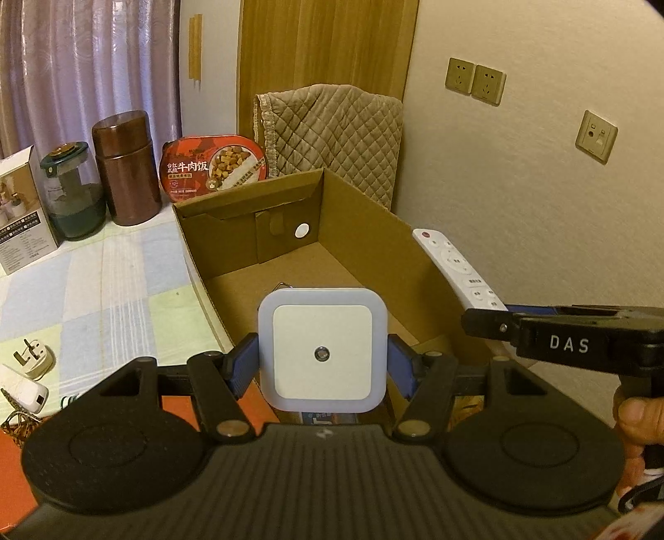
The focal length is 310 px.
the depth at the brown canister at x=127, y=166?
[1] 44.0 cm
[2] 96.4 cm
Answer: [1] 44.0 cm
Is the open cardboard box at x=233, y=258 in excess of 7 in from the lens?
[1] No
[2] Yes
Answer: [2] Yes
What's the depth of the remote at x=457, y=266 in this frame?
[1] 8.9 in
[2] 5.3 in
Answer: [1] 8.9 in
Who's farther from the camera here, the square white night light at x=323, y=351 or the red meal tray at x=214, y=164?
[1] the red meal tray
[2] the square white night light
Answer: [1] the red meal tray
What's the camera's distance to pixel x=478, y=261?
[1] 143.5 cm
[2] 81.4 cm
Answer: [2] 81.4 cm
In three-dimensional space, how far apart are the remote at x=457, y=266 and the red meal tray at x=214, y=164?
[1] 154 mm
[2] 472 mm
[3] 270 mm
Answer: [2] 472 mm
